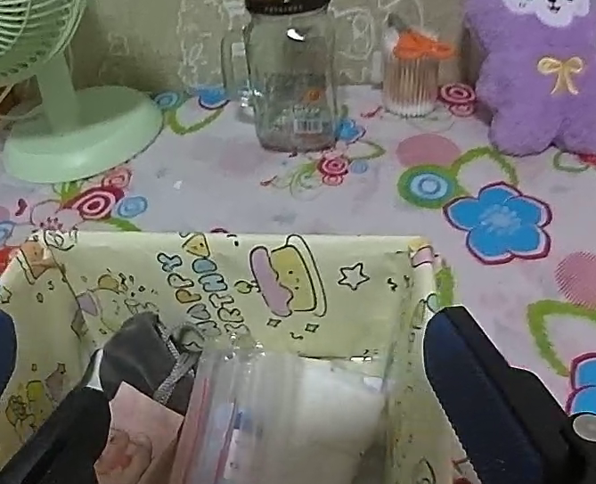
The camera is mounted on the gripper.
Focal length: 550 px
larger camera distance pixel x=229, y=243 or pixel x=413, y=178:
pixel x=413, y=178
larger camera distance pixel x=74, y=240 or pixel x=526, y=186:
pixel x=526, y=186
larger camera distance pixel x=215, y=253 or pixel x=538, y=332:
pixel x=538, y=332
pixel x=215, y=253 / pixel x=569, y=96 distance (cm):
34.5
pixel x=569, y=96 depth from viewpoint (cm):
42.0
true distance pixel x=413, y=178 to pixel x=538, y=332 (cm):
17.6
